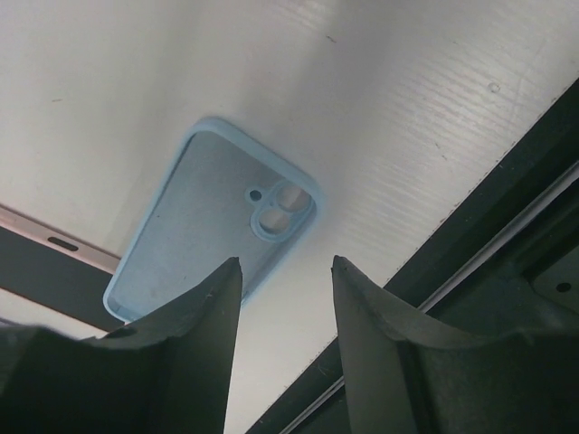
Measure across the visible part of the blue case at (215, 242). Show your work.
Real size ≈ 8.0 cm
Opposite edges: (149, 208), (270, 271)
Size in the image = √((270 − 149)² + (271 − 208)²) = 136 px
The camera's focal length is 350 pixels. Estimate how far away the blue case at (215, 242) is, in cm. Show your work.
Depth = focal length × real size ÷ size in the image = 350 × 8.0 ÷ 136 = 20.6 cm
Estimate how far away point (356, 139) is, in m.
0.16
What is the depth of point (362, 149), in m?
0.16
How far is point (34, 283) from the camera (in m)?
0.25
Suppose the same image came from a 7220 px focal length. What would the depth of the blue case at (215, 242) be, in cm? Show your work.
Depth = focal length × real size ÷ size in the image = 7220 × 8.0 ÷ 136 = 424.7 cm
